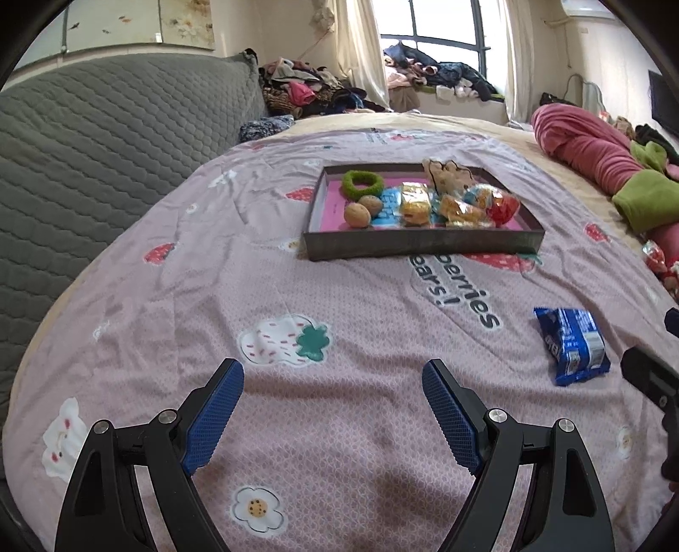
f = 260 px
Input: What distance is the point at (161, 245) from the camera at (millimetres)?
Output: Looks like 350mm.
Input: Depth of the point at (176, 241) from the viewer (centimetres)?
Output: The point at (176, 241) sits about 35.2cm away.
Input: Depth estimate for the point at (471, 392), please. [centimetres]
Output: 8.6cm, roughly.
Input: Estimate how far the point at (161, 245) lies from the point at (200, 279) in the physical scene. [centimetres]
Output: Close to 15.7cm.
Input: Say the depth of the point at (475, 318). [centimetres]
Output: It's roughly 20.4cm from the lens.
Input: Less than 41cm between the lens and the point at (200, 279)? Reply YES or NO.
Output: YES
